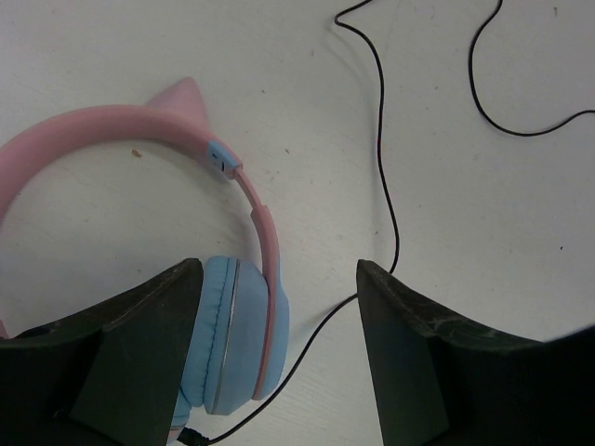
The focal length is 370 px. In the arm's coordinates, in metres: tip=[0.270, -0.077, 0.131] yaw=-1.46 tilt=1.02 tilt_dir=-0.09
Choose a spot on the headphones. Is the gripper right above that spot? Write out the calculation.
Headphones: at (237, 334)
Going straight down, the gripper lands at: (248, 266)
Gap right in the image ≈ -0.008 m
Gap up in the image ≈ -0.035 m
Image right, in the arm's axes = (cos(yaw), sin(yaw)) = (cos(-1.46), sin(-1.46)) = (0.111, -0.994)
Image up, in the arm's axes = (-sin(yaw), cos(yaw)) = (0.994, 0.111)
Move = gap right × image right + gap up × image up = -0.008 × (0.111, -0.994) + (-0.035) × (0.994, 0.111) = (-0.036, 0.004) m
New position = tip + move = (0.270, -0.077) + (-0.036, 0.004) = (0.234, -0.073) m
Distance to move = √((-0.036)² + 0.004²) = 0.036 m
Lined up (within 0.02 m)? 0.036 ≥ 0.02, so no
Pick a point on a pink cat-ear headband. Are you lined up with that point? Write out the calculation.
Pink cat-ear headband: at (112, 125)
Going straight down, the gripper lands at: (248, 266)
Gap right in the image ≈ -0.081 m
Gap up in the image ≈ 0.086 m
Image right, in the arm's axes = (cos(yaw), sin(yaw)) = (cos(-1.46), sin(-1.46)) = (0.111, -0.994)
Image up, in the arm's axes = (-sin(yaw), cos(yaw)) = (0.994, 0.111)
Move = gap right × image right + gap up × image up = -0.081 × (0.111, -0.994) + 0.086 × (0.994, 0.111) = (0.076, 0.090) m
New position = tip + move = (0.270, -0.077) + (0.076, 0.090) = (0.346, 0.013) m
Distance to move = √(0.076² + 0.090²) = 0.118 m
Lined up (within 0.02 m)? 0.118 ≥ 0.02, so no
